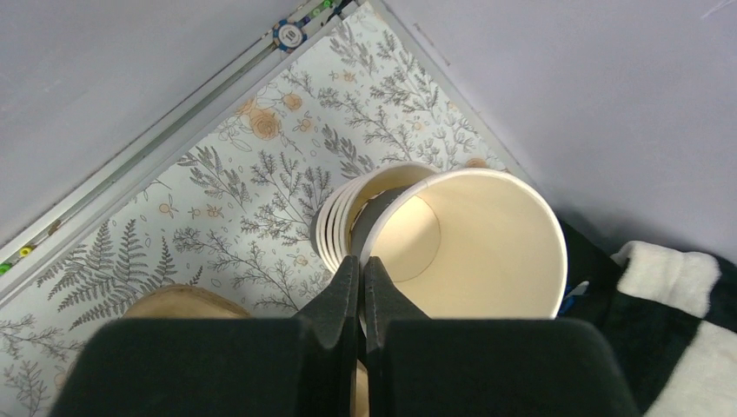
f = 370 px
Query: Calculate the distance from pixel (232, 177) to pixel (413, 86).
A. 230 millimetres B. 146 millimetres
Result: A
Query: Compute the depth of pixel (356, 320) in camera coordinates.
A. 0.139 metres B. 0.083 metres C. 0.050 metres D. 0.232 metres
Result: B
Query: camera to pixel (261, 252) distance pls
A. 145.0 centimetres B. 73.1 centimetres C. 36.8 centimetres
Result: C
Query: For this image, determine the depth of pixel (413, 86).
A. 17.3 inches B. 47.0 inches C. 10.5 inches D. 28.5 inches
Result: A
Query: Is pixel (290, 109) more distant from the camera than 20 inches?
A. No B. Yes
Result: A
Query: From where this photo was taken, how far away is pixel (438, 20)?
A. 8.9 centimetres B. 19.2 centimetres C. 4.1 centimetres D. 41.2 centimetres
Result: D
